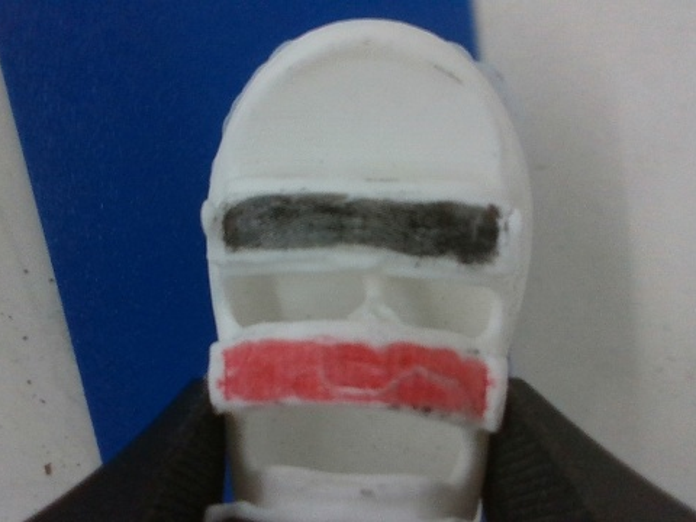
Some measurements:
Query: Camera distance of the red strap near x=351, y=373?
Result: 0.092 m
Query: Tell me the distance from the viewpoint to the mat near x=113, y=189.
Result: 0.153 m
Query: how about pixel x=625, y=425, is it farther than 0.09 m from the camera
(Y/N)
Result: Y
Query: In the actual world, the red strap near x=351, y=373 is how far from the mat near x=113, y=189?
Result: 0.089 m
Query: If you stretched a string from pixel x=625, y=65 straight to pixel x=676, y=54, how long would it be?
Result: 0.014 m
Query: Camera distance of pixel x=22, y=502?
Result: 0.164 m
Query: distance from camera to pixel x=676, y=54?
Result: 0.172 m
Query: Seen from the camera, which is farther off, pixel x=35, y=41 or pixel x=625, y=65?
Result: pixel x=625, y=65
